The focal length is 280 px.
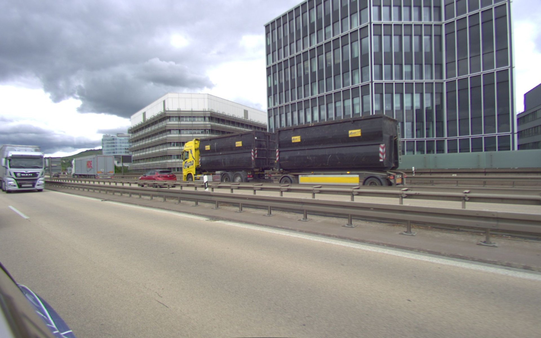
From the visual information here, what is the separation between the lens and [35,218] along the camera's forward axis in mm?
9806

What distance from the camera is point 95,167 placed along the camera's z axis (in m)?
42.1

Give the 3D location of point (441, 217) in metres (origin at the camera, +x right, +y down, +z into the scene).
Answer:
(3.28, 0.90, 5.25)

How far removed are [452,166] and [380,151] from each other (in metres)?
8.59

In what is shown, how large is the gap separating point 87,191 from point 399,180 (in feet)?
70.4

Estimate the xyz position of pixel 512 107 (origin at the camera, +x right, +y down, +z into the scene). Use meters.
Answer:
(31.85, -7.67, 36.44)

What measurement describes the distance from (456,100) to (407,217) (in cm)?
4441

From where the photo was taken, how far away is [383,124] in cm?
1308

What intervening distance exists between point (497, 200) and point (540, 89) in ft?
287

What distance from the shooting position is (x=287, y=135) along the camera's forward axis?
18.9 metres

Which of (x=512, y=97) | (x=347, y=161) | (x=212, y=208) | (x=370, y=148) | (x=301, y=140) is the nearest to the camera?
(x=212, y=208)

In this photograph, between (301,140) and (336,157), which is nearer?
(336,157)

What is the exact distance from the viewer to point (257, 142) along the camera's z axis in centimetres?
1839

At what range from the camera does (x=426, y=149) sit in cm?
1206

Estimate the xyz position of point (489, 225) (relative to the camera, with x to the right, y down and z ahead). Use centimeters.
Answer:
(379, 95, 478)

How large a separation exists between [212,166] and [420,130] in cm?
1452

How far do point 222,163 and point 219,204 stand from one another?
9.90 m

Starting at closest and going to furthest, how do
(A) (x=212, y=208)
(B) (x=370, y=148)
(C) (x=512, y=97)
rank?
(A) (x=212, y=208) → (B) (x=370, y=148) → (C) (x=512, y=97)

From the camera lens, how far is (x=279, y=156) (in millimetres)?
18087

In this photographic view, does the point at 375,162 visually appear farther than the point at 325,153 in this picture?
No

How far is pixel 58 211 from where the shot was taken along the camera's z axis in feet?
38.8

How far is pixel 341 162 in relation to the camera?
579 inches
